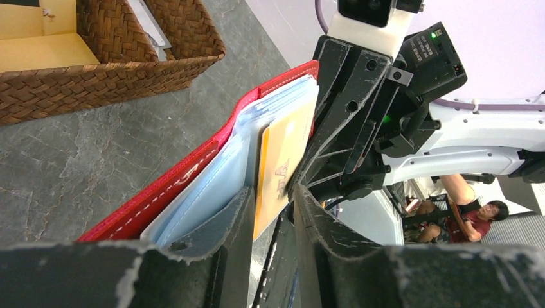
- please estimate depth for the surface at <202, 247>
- 6.9 cm
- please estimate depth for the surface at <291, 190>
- 18.5 cm
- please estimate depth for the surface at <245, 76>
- 49.3 cm
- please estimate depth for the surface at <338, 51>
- 20.8 cm
